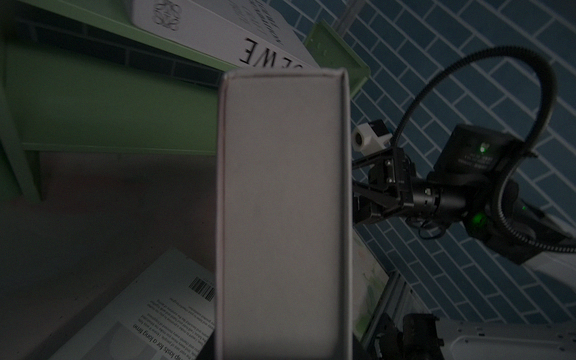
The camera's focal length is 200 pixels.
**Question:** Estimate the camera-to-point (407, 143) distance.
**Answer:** 63.8 cm

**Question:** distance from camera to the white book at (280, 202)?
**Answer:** 5.8 cm

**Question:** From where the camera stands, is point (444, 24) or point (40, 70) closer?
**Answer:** point (40, 70)

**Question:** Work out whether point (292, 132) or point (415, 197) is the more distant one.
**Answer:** point (415, 197)

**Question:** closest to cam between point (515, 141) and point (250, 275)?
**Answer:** point (250, 275)

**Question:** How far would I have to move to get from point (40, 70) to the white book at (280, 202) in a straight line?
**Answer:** 44.0 cm

